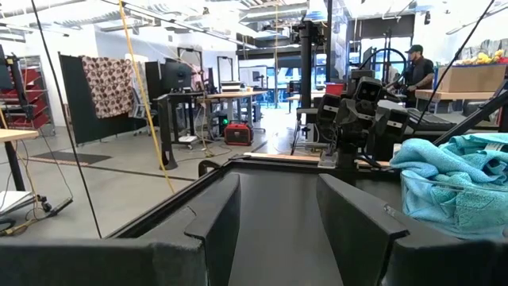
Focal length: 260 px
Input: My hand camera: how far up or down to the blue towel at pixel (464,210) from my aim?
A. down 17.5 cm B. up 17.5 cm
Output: A.
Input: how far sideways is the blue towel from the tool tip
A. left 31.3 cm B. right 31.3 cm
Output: B.
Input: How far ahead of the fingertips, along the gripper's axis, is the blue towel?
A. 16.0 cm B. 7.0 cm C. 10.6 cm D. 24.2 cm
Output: D.
